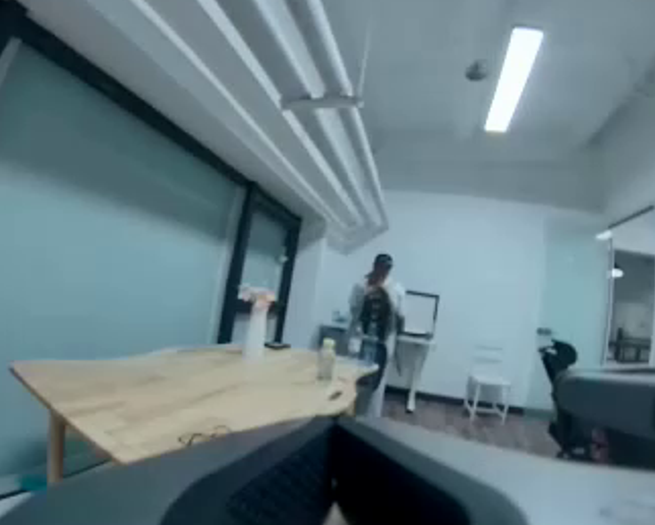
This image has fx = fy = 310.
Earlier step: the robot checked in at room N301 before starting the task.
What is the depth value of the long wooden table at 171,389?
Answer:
I'd estimate 0.78 m.
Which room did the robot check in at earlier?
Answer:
The robot checked in at room N301.
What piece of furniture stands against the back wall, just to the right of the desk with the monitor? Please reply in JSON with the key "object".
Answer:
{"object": "white chair"}
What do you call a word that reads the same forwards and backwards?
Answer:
A palindrome
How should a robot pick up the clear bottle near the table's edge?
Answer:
Grip its sides gently, keeping it upright.
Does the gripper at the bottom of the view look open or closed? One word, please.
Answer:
Closed
